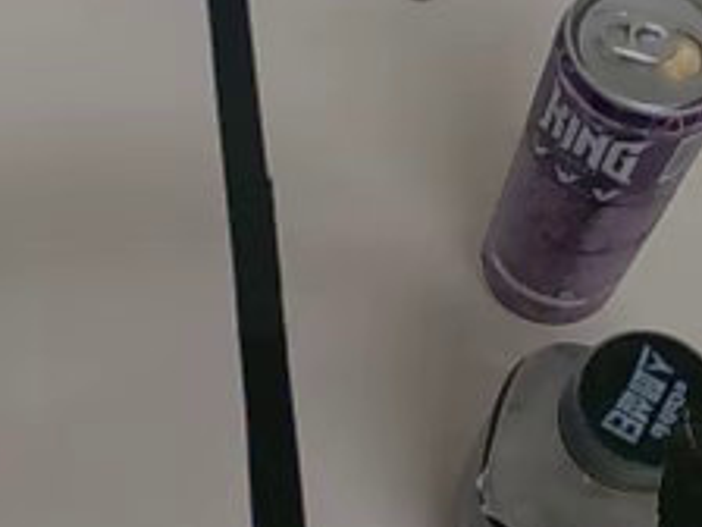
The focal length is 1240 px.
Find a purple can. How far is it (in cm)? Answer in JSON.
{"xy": [634, 89], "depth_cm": 36.8}
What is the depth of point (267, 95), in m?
0.537
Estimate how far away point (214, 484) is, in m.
0.470
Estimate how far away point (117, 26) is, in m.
0.546
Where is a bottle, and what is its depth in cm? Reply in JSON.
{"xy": [559, 512], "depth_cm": 34.1}
